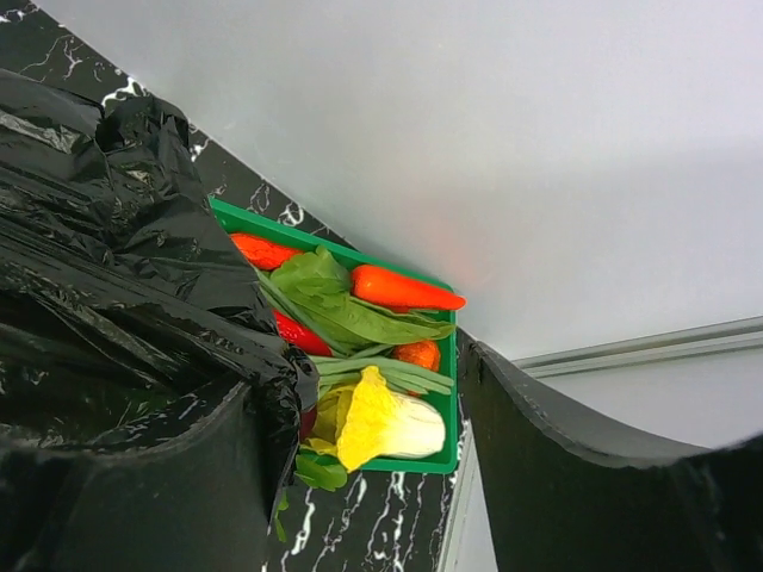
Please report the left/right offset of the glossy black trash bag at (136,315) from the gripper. 6cm left
